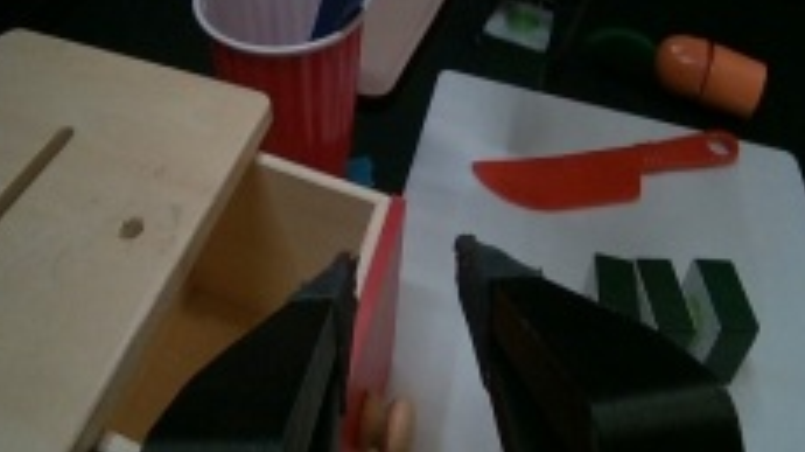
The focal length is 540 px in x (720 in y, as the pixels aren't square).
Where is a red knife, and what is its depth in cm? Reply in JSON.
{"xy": [610, 173], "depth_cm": 38.7}
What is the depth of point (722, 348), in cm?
27.5
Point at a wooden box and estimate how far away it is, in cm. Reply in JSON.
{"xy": [117, 222], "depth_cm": 20.2}
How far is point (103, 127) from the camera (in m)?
0.233
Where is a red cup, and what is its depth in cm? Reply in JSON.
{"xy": [257, 5], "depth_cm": 34.8}
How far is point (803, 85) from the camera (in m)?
0.466
